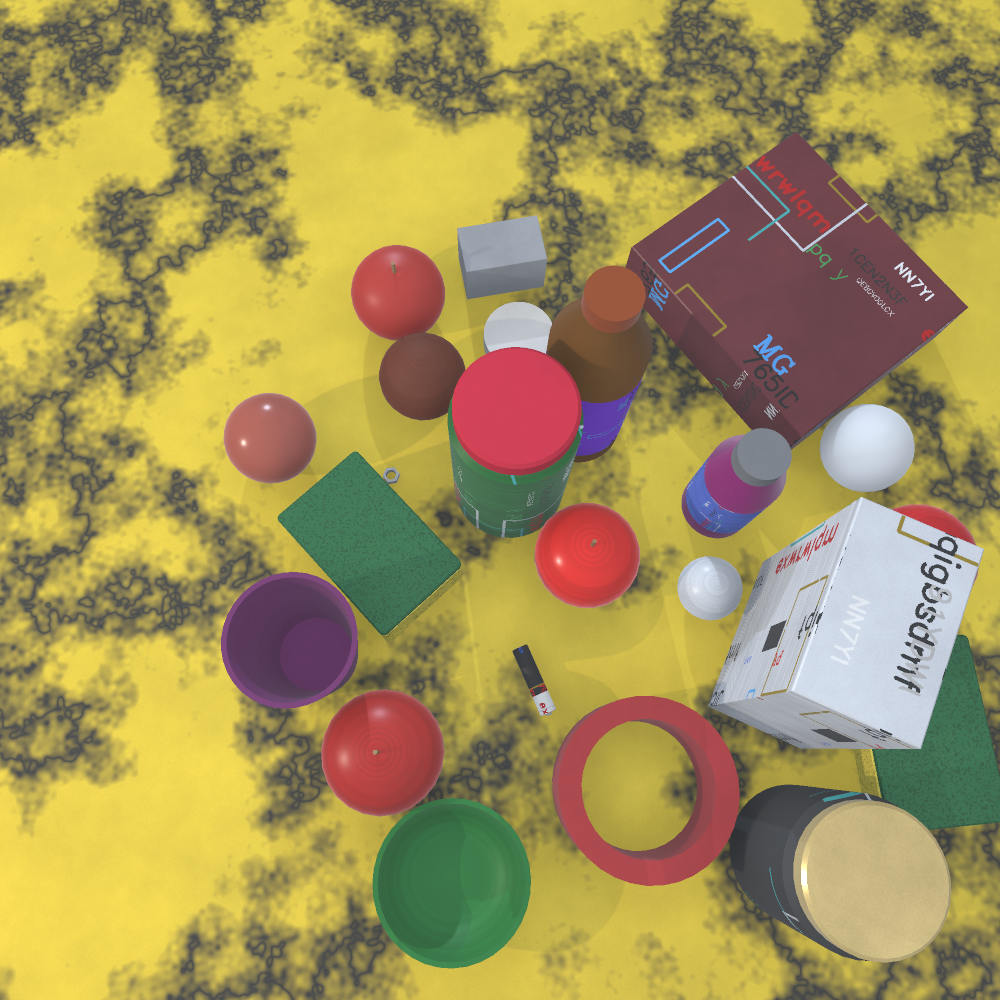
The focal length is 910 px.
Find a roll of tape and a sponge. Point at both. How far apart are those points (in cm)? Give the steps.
Roll of tape: pixel (707, 808), depth ≈ 52.5 cm
Sponge: pixel (372, 545), depth ≈ 55.4 cm
Gap in the image plane ≈ 24.7 cm
Depth gap = 55.4 - 52.5 = 2.9 cm
Straight-line distance = √(gap in the image plane² + depth gap²) = √(24.7² + 2.9²) = 24.9 cm
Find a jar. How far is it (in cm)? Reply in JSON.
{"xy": [842, 870], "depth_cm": 43.1}
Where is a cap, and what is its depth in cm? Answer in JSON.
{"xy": [517, 327], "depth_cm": 62.0}
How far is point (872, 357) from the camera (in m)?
0.584
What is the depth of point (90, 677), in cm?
57.0
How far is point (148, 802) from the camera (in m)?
0.551
